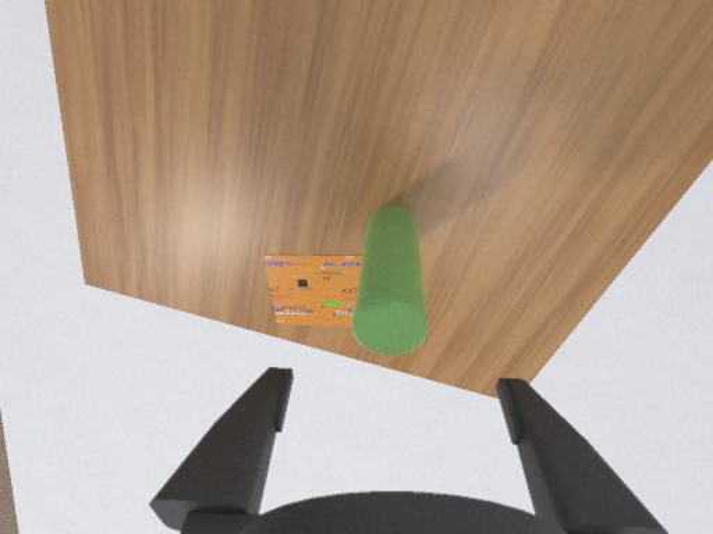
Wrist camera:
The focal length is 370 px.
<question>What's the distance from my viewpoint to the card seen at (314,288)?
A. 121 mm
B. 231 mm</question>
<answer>B</answer>
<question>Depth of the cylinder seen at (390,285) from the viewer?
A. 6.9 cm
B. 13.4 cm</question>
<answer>B</answer>
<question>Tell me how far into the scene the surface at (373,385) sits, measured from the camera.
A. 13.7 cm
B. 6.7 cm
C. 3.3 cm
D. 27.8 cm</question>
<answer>D</answer>
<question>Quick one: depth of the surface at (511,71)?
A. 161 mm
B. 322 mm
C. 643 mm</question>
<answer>A</answer>
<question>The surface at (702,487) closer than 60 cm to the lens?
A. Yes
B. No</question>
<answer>A</answer>
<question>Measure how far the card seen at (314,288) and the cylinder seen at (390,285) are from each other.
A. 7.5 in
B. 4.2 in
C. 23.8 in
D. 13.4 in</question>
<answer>B</answer>
